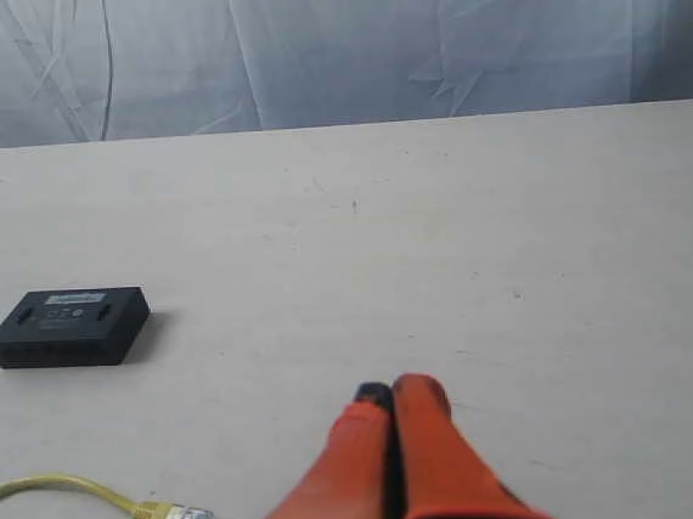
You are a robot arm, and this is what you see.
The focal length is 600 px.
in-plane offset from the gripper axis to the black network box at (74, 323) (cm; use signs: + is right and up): [-20.0, -9.5]
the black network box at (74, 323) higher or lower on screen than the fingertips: higher
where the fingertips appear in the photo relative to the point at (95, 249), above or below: below
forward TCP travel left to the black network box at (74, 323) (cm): 25.4
